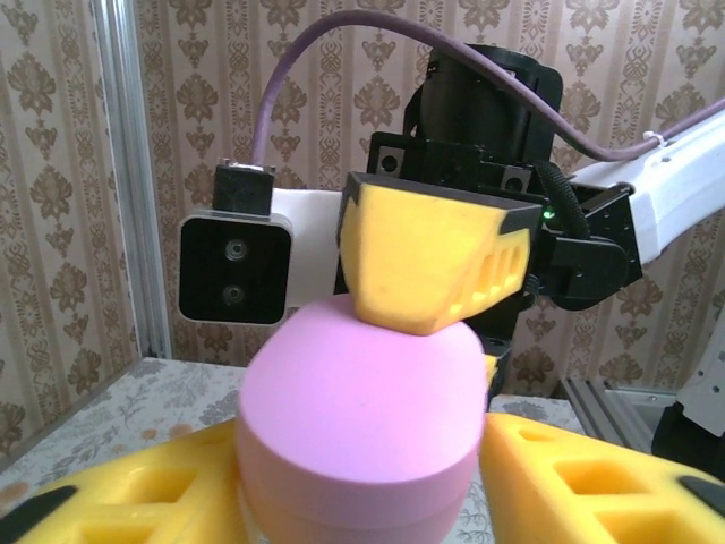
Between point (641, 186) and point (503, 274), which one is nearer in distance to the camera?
point (503, 274)

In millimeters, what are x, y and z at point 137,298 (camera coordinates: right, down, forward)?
(-404, 46, 774)

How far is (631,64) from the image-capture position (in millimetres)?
600

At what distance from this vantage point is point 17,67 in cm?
52.9

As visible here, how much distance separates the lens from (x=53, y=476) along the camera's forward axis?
1.638 feet

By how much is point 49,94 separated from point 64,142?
0.200 feet

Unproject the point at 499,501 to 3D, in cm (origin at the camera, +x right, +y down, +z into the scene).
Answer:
(2.2, 3.9, 7.4)

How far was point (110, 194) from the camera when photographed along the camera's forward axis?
69.9cm

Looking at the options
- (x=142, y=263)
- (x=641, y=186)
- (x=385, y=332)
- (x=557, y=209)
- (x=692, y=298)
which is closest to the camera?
(x=385, y=332)

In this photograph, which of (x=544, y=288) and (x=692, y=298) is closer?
(x=544, y=288)

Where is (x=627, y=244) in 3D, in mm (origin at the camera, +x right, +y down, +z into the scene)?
(149, -16, 250)

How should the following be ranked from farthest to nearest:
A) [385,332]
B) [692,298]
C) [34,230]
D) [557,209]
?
[692,298]
[34,230]
[557,209]
[385,332]

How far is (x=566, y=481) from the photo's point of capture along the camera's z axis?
68mm

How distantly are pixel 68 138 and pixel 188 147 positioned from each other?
0.164 m

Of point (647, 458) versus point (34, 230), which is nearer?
point (647, 458)

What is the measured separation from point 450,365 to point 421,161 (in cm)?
10.2

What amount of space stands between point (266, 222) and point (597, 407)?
0.670m

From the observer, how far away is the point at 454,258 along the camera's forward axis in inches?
3.60

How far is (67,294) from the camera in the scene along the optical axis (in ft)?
2.064

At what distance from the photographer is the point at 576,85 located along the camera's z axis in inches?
24.25

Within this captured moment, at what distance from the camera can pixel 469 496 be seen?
1.615ft

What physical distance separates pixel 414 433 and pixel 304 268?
124mm

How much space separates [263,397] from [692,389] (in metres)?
0.454
